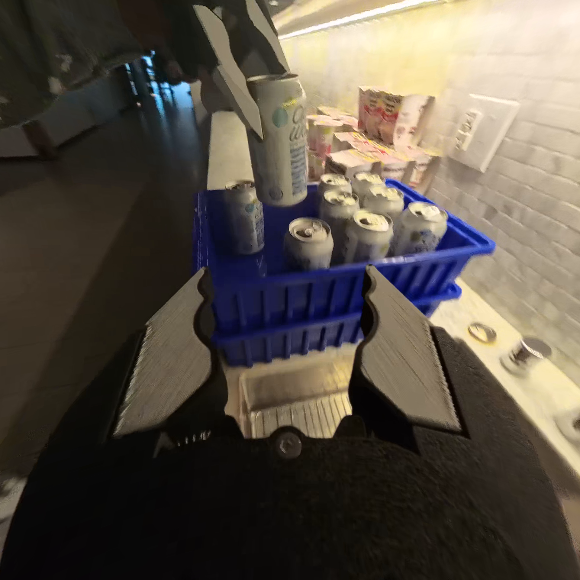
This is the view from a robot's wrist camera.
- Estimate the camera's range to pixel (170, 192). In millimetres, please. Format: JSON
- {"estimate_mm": 3013}
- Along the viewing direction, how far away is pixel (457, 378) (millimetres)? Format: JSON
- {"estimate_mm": 71}
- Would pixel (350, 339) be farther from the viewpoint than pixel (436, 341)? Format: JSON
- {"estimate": true}
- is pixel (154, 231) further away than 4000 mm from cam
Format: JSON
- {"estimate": false}
